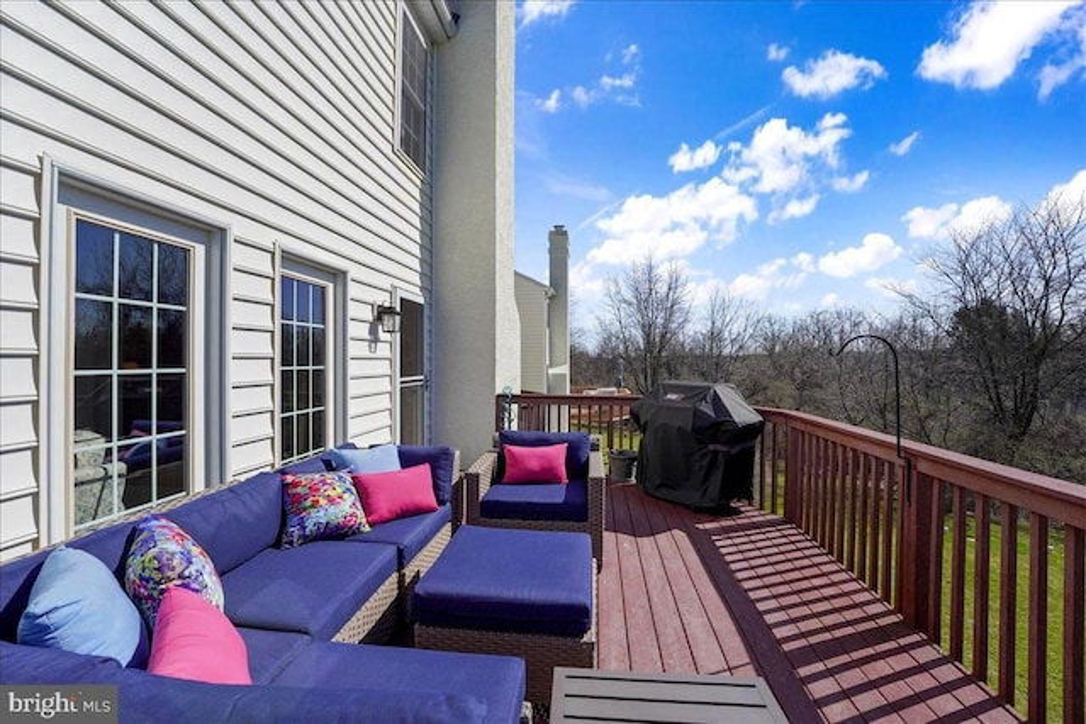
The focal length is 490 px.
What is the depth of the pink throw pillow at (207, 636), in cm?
124.7
